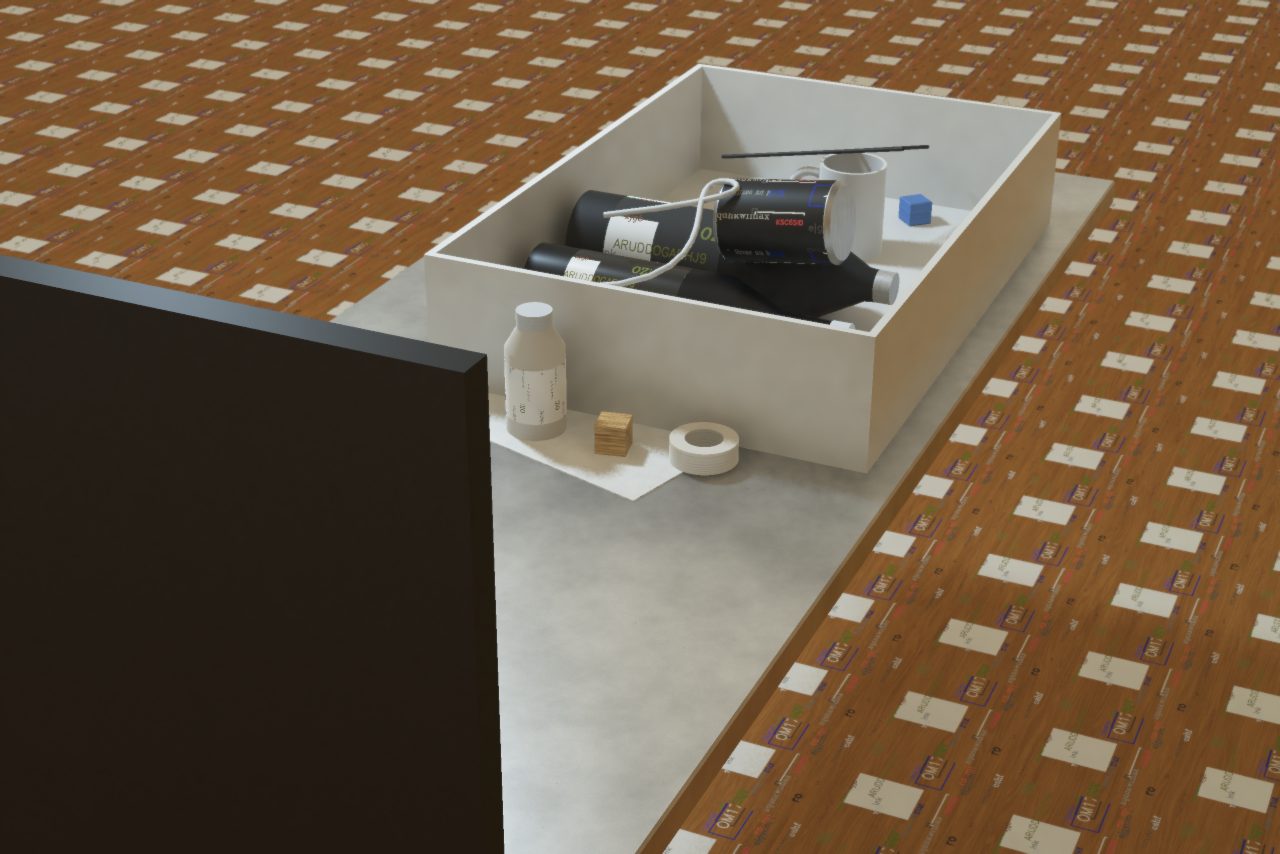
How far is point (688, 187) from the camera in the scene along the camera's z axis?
7.096 feet

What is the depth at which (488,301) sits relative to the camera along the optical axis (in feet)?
5.503

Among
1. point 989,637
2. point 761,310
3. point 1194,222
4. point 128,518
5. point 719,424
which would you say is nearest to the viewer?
point 128,518

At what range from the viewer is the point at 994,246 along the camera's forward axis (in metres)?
1.861

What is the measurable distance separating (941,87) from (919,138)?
10.035ft

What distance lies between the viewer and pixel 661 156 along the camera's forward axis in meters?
2.106

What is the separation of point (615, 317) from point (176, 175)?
305.4 centimetres

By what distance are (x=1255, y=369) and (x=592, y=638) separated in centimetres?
250.4

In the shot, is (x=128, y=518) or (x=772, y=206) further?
(x=772, y=206)

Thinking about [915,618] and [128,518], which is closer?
[128,518]

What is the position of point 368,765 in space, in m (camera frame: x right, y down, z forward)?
(-0.130, 0.162, 0.951)

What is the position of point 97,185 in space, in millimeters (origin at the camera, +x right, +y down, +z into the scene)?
(-1202, -535, 4412)

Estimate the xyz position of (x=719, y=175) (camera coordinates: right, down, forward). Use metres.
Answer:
(0.088, -0.277, 2.197)

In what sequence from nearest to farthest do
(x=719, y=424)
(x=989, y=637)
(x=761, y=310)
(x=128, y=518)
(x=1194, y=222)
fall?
(x=128, y=518), (x=719, y=424), (x=761, y=310), (x=989, y=637), (x=1194, y=222)

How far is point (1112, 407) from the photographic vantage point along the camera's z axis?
3456 millimetres

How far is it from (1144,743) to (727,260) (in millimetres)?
1140

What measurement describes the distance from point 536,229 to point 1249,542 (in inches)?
63.52

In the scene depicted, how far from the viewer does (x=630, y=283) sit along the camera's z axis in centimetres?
168.6

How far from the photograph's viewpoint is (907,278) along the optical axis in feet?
6.368

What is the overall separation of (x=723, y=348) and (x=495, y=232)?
0.954ft

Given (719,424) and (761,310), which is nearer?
(719,424)

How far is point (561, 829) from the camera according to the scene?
119.6 centimetres

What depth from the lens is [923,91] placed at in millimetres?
5033
